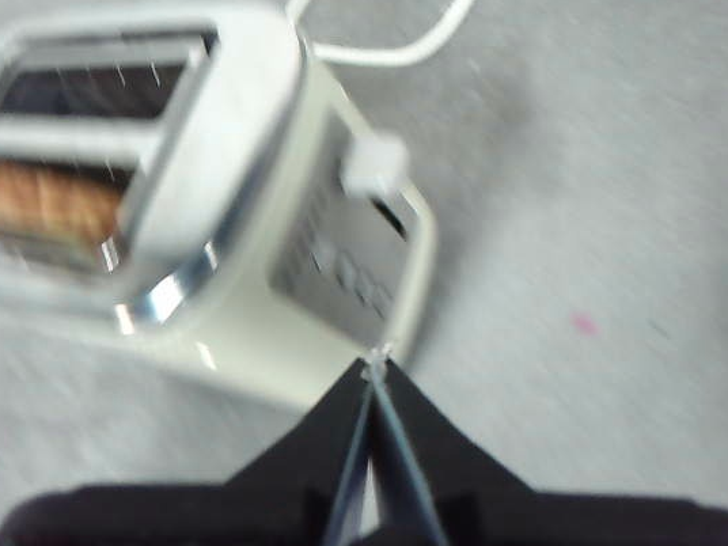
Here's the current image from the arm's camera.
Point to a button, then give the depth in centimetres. (374, 165), 25 cm
